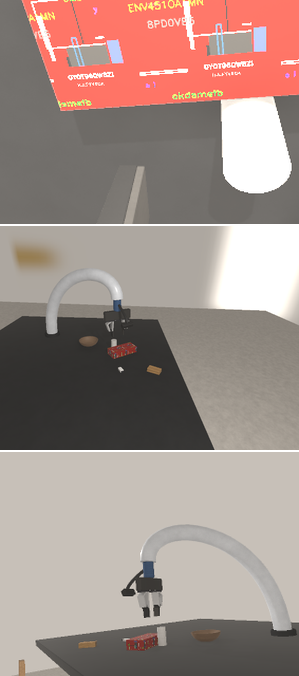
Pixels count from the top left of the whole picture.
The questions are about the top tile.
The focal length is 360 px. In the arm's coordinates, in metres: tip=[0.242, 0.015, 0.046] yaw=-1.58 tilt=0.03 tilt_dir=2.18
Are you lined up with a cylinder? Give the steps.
Cylinder: at (253, 145)
Spot straight below the gripper: (227, 85)
Gap right in the image ~ 0.011 m
Gap up in the image ~ -0.014 m
Image right, in the arm's axes = (cos(yaw), sin(yaw)) = (cos(-1.58), sin(-1.58)) = (-0.009, -1.000)
Image up, in the arm's axes = (-sin(yaw), cos(yaw)) = (1.000, -0.009)
Move = gap right * image right + gap up * image up = 0.011 * (-0.009, -1.000) + (-0.014) * (1.000, -0.009) = (-0.014, -0.011) m
Target = tip + move = (0.242, 0.015) + (-0.014, -0.011) = (0.228, 0.004) m
Distance to move = sqrt((-0.014)**2 + (-0.011)**2) = 0.018 m
Lined up (within 0.02 m)? 0.018 < 0.02, so yes
